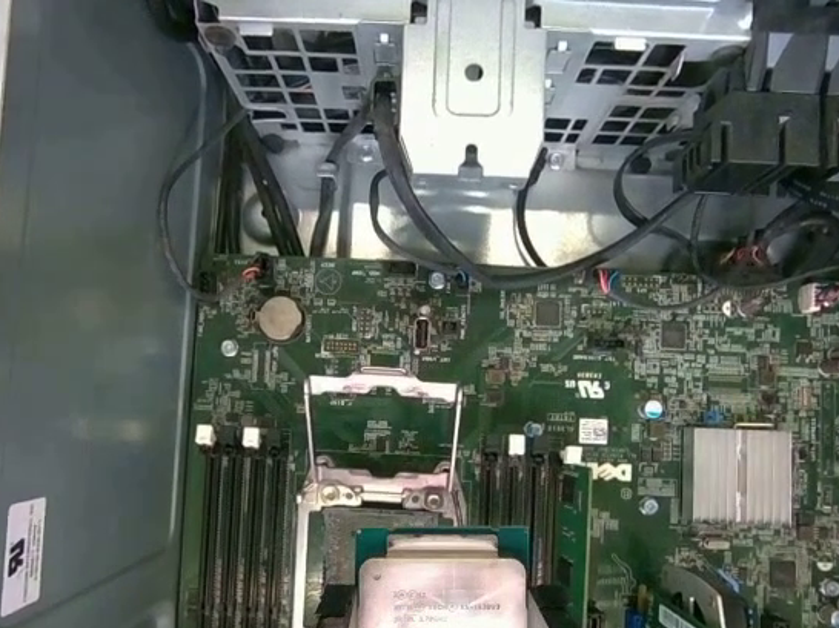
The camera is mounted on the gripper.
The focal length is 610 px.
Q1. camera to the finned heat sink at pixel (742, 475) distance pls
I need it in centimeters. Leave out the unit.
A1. 26.5

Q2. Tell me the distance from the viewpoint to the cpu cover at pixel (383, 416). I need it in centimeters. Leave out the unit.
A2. 27.9

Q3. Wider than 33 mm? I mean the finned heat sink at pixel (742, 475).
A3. Yep

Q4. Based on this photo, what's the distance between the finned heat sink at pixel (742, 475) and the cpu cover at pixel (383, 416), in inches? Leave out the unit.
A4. 6.3

